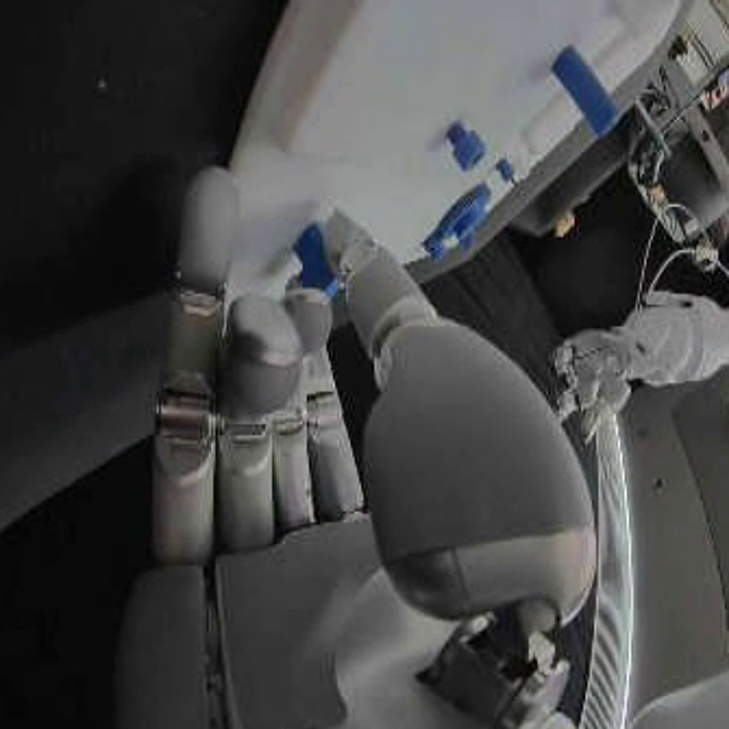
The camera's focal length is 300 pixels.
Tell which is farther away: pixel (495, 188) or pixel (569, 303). pixel (569, 303)
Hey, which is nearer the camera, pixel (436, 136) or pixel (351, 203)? pixel (436, 136)
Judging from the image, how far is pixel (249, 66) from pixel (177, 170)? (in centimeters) 3.2
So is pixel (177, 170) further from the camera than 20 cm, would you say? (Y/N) N
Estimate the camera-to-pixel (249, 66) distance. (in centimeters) 5.7
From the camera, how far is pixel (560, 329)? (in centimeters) 250.4
